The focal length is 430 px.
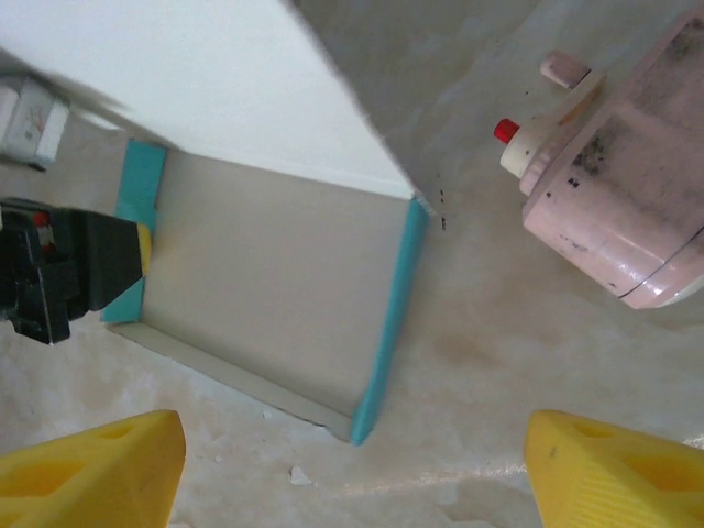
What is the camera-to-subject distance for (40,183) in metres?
0.366

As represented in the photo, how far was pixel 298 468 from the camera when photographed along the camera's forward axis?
266mm

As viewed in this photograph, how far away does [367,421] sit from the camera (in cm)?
23.9

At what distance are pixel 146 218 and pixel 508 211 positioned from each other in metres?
0.242

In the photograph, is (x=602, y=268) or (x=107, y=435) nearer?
(x=107, y=435)

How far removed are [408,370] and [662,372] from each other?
0.116 metres

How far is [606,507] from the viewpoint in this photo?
0.066m

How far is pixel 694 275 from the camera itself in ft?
0.453

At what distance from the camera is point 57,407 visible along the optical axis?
0.365m

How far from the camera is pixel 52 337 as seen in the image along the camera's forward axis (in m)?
0.217

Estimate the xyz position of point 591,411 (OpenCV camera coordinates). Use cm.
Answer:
(11.1, 6.6, 19.8)

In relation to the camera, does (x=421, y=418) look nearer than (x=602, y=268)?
No

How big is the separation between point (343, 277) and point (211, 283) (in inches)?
3.88

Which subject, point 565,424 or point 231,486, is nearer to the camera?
point 565,424

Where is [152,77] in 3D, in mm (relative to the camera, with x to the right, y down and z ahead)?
(-72, -69, 155)

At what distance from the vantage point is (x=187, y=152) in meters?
0.293

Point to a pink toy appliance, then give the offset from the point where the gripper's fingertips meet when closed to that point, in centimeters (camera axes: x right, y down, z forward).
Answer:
(622, 204), offset (8.9, -5.7, 4.9)

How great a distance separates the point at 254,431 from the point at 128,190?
18.3 centimetres
